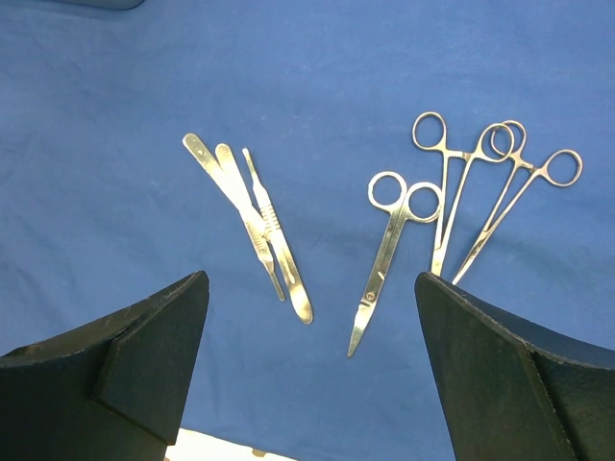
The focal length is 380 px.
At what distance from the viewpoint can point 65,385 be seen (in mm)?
65

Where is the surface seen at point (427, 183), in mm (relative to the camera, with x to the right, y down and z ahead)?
(79, -37, 267)

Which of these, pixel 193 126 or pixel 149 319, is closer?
pixel 149 319

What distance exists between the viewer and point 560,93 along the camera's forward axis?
26.7 centimetres

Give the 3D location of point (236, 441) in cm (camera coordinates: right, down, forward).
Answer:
(-5.7, 14.8, 27.1)

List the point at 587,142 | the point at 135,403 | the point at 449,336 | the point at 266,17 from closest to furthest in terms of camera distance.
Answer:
the point at 135,403
the point at 449,336
the point at 587,142
the point at 266,17

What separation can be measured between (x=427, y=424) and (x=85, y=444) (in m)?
0.238

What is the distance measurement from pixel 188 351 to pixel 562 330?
24.6 centimetres

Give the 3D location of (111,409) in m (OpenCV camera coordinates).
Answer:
(-0.043, 0.037, 0.079)

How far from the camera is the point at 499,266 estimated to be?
0.854 ft

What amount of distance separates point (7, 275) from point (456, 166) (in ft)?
1.178

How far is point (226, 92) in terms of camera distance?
0.293 metres

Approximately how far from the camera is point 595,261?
254 millimetres

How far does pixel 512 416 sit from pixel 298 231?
21.0 centimetres

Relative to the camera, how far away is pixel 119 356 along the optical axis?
0.269 ft

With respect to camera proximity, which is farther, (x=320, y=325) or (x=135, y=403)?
(x=320, y=325)

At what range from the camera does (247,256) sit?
280 millimetres

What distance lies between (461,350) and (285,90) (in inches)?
9.52

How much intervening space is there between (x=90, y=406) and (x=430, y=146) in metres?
0.256

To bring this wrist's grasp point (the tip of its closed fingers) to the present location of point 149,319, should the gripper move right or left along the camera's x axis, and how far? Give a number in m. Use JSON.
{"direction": "left", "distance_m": 0.041}

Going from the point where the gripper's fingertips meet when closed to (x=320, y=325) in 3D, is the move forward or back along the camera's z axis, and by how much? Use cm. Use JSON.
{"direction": "forward", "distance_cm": 12.1}

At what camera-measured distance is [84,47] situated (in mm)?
311

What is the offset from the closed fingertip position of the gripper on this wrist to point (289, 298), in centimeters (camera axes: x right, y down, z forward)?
(-1.7, 2.7, 12.5)

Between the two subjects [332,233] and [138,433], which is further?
[332,233]

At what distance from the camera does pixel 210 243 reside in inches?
11.16

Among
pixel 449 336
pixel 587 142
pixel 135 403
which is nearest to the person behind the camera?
pixel 135 403

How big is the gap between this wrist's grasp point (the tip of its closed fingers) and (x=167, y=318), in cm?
5.8
